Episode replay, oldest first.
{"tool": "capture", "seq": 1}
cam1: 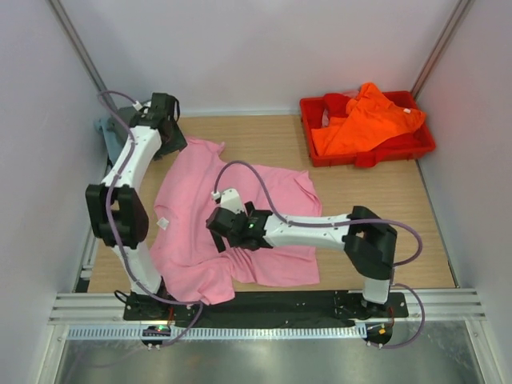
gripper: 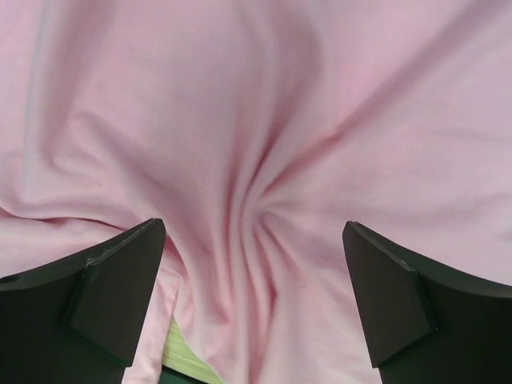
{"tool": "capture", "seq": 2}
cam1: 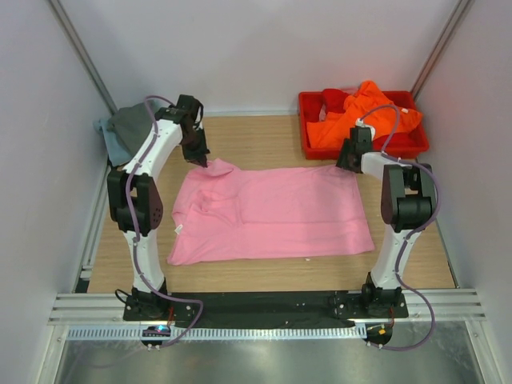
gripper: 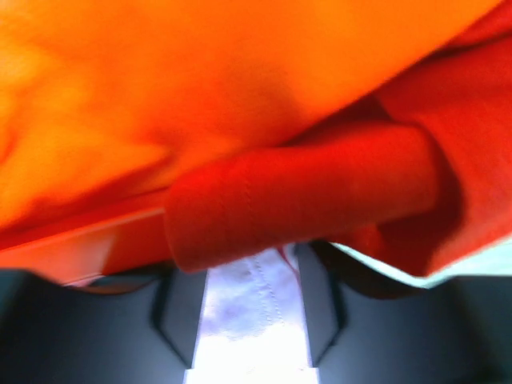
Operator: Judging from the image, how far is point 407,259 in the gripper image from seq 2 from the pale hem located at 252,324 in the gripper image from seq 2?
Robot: Straight line: 3.8 in.
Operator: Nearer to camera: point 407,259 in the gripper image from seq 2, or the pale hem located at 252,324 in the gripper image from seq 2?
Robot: Point 407,259 in the gripper image from seq 2, it seems.
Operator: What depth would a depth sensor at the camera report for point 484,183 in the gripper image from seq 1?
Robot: Close to 8.3 in.
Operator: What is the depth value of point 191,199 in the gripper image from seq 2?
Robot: It's 3.3 in away.
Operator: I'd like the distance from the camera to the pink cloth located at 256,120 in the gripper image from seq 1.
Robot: The camera is 8.0 in from the pink cloth located at 256,120 in the gripper image from seq 1.
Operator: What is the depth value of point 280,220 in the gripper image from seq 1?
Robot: 8.5 in, roughly.
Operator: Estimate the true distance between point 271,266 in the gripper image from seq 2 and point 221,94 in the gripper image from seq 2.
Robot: It's about 3.7 in.
